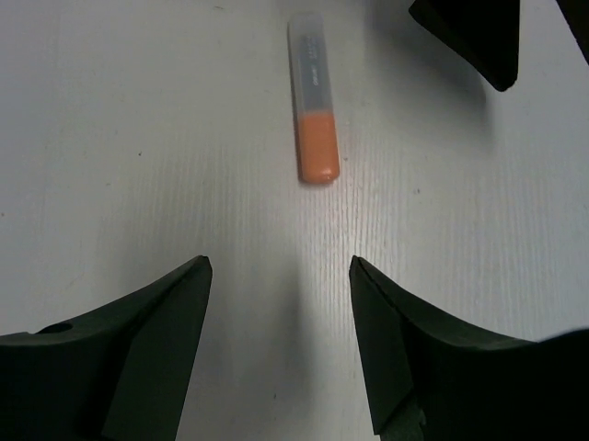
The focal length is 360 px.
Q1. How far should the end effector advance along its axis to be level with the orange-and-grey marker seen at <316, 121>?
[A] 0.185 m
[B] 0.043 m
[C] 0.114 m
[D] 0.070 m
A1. [C]

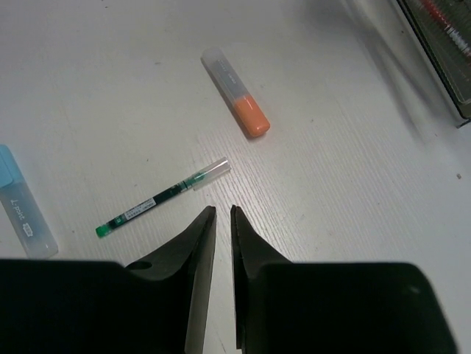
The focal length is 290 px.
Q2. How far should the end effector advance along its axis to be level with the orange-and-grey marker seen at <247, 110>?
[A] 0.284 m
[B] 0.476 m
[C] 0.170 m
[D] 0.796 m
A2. [C]

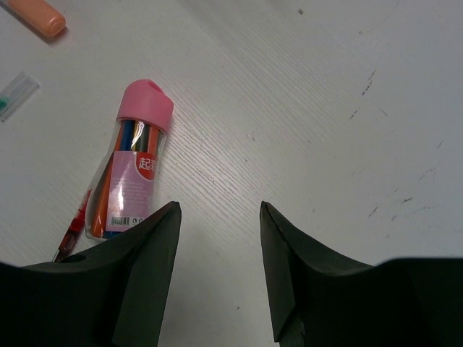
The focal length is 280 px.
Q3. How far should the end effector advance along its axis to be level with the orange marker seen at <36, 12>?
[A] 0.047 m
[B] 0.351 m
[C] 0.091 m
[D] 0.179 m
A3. [D]

